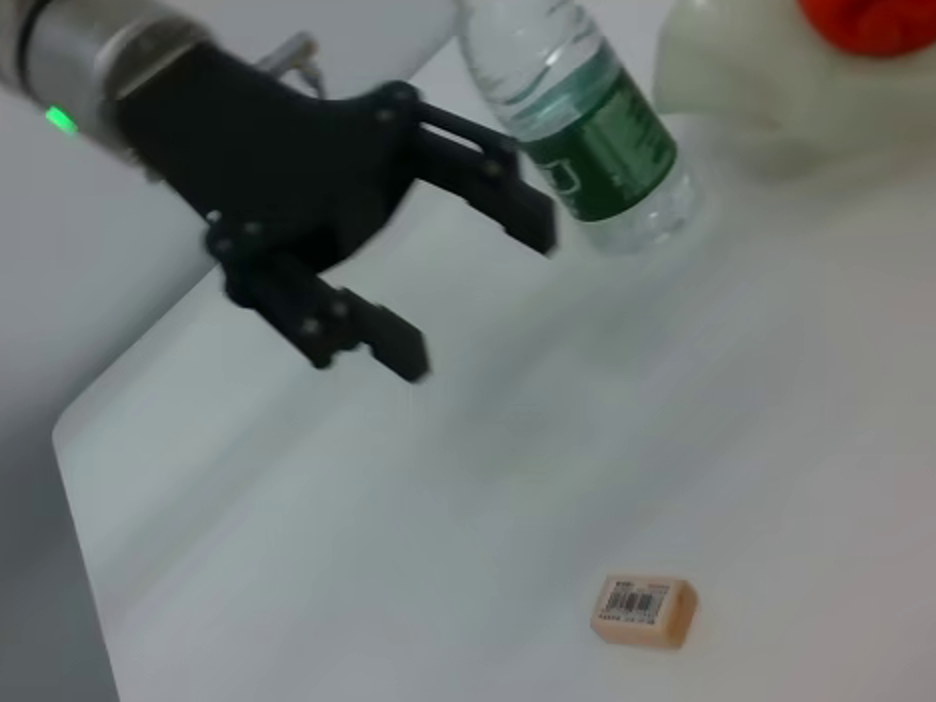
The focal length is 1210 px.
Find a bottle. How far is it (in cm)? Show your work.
Position in the image: (559, 79)
Opposite edges: (494, 115), (606, 39)
Size in the image = √((606 - 494)² + (115 - 39)²) = 135 px
Actual size ≈ 6.0 cm
Distance from the camera = focal length × actual size / size in the image = 1210 × 6.0 / 135 = 53.8 cm
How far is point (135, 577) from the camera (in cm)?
68.7
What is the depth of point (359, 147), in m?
0.43
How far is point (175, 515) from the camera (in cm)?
70.9
